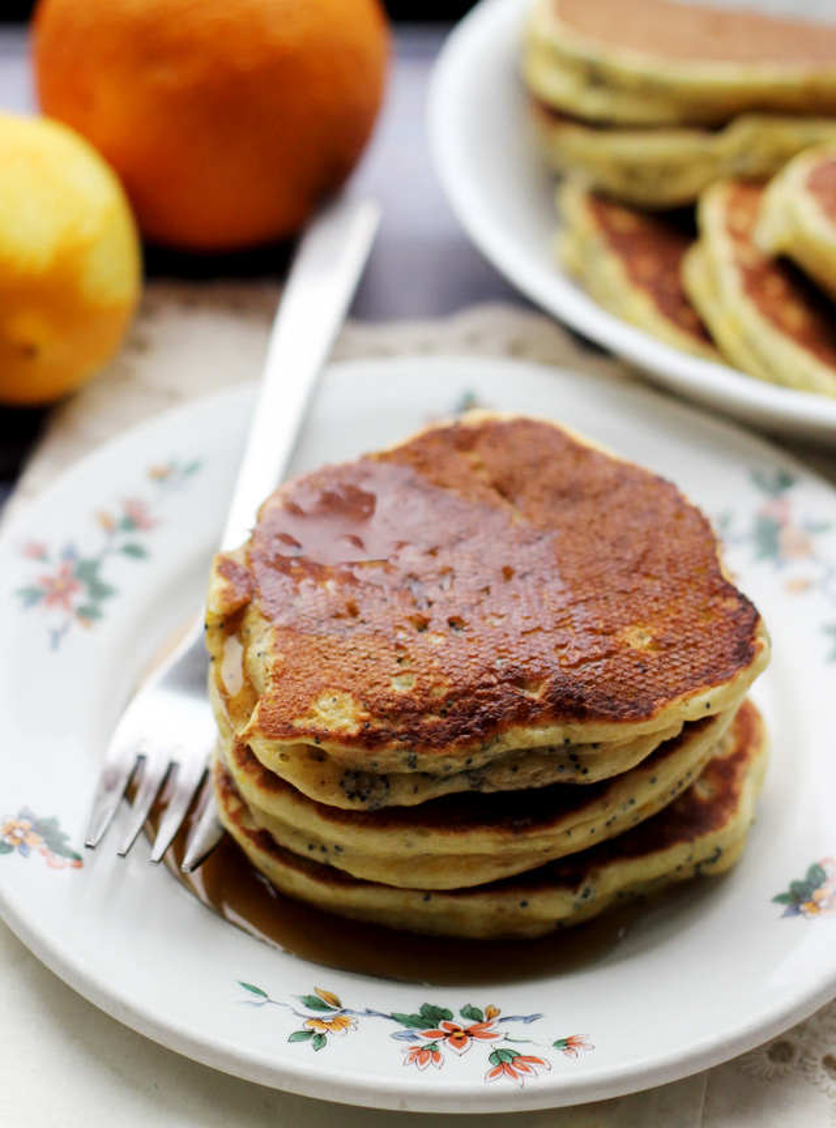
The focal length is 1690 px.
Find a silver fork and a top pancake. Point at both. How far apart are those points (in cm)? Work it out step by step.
Silver fork: pixel (268, 454), depth ≈ 34.1 cm
Top pancake: pixel (478, 601), depth ≈ 27.5 cm
Gap across the image ≈ 4.9 cm
Depth gap = 34.1 − 27.5 = 6.6 cm
Distance = √(gap across the image² + depth gap²) = √(4.9² + 6.6²) = 8.2 cm
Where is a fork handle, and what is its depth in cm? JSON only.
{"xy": [299, 351], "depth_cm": 36.9}
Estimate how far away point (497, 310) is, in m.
0.430
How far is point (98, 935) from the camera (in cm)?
26.2
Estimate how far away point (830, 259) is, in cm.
36.8
